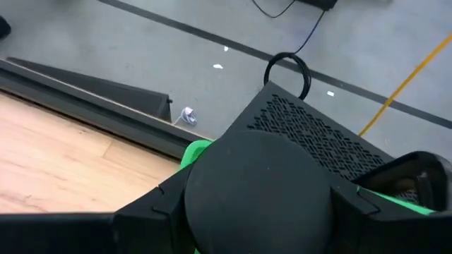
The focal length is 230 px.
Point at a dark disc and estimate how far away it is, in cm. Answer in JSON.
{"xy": [258, 202], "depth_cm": 6.9}
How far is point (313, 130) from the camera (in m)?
0.563
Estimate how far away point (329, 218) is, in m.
0.071
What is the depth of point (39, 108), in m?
0.185
